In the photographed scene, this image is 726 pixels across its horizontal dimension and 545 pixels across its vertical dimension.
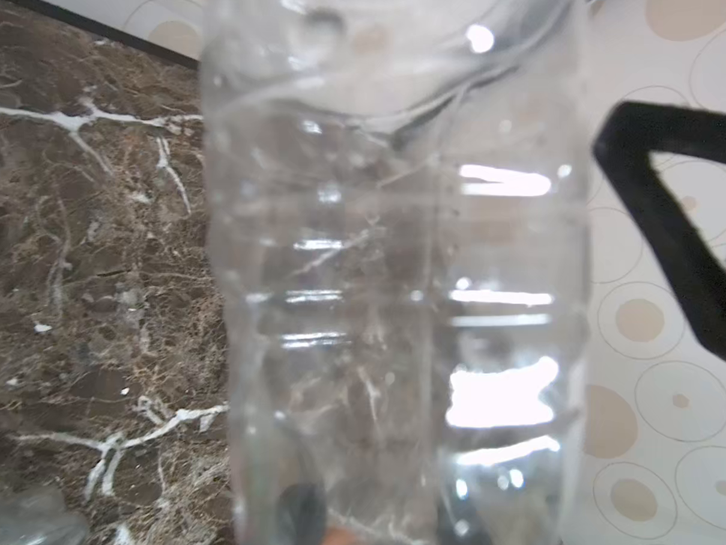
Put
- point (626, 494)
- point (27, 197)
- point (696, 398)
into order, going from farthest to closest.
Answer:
point (626, 494)
point (696, 398)
point (27, 197)

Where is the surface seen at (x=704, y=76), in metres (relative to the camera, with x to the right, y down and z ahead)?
(0.436, -0.233, 0.508)

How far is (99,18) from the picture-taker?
0.383m

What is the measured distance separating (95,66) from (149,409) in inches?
10.43

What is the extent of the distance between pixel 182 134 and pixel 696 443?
718 mm

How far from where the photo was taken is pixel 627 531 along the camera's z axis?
585 millimetres

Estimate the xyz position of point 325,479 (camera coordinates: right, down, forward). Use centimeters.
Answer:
(-2.3, 11.8, 24.5)

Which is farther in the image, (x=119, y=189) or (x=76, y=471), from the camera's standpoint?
(x=119, y=189)

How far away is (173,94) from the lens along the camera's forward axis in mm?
387

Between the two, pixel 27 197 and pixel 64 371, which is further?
pixel 27 197

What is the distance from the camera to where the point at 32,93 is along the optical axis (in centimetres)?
29.0

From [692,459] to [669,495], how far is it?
0.061 m

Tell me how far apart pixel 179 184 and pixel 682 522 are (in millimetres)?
745

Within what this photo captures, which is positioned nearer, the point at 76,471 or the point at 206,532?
the point at 76,471

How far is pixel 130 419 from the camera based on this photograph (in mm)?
249

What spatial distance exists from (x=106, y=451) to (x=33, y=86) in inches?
9.60

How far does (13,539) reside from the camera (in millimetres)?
191

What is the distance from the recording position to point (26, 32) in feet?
1.003

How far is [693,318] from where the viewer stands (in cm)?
12.0

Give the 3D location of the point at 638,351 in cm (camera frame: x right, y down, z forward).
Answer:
(39.5, 10.6, 56.6)

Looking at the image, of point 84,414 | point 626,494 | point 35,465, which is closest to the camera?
point 35,465

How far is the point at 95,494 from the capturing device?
0.222 metres

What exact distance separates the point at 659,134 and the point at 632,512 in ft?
2.206
